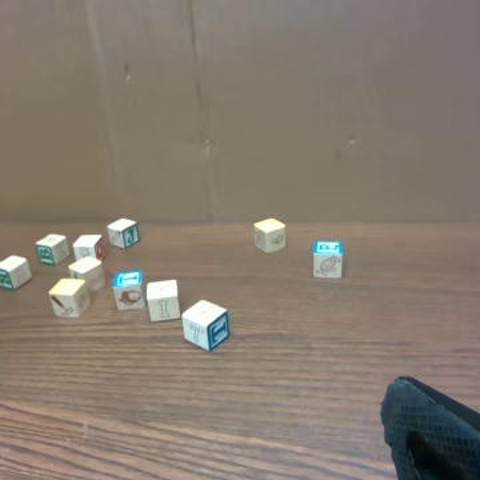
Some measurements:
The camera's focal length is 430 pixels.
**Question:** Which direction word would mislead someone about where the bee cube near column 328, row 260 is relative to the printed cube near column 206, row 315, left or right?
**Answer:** left

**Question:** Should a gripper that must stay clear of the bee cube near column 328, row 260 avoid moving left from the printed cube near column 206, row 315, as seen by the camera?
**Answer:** no

